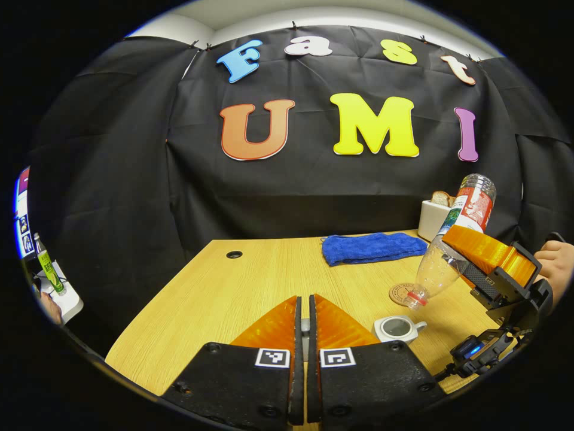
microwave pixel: not in this picture
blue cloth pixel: [372, 247]
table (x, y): [238, 294]
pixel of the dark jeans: can't see any dark jeans
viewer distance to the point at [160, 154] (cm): 64.9
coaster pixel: [401, 294]
